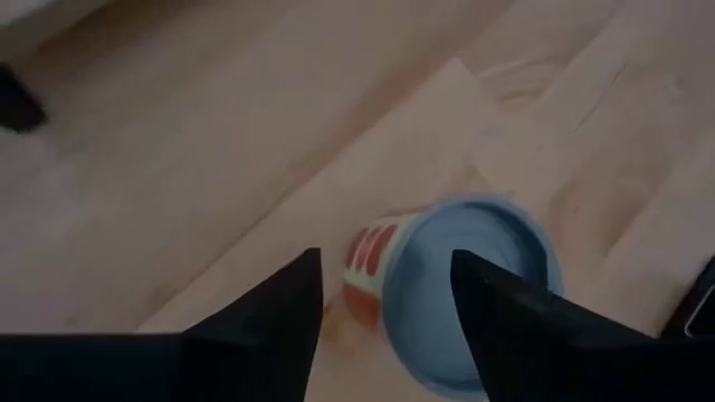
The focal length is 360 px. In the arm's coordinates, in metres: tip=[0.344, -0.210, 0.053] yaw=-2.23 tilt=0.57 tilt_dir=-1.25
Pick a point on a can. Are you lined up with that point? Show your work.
Can: at (430, 281)
Where the gripper would land: (389, 266)
Gap right in the image ≈ 0.014 m
Gap up in the image ≈ -0.005 m
Image right, in the arm's axes = (cos(yaw), sin(yaw)) = (cos(-2.23), sin(-2.23)) = (-0.612, -0.790)
Image up, in the arm's axes = (-sin(yaw), cos(yaw)) = (0.790, -0.612)
Move = gap right × image right + gap up × image up = 0.014 × (-0.612, -0.790) + (-0.005) × (0.790, -0.612) = (-0.013, -0.008) m
Target = tip + move = (0.344, -0.210) + (-0.013, -0.008) = (0.331, -0.218) m
Length of the move = √((-0.013)² + (-0.008)²) = 0.015 m
Lined up (within 0.02 m)? 0.015 < 0.02, so yes
